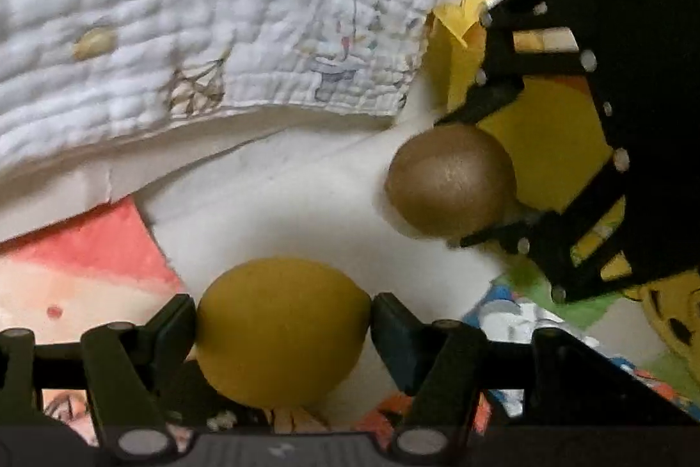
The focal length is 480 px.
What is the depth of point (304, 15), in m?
0.208
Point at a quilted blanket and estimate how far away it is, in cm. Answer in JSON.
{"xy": [86, 0], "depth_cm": 14.6}
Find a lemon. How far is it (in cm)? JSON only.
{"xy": [282, 343], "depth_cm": 13.9}
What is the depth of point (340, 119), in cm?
30.4
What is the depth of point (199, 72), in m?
0.193
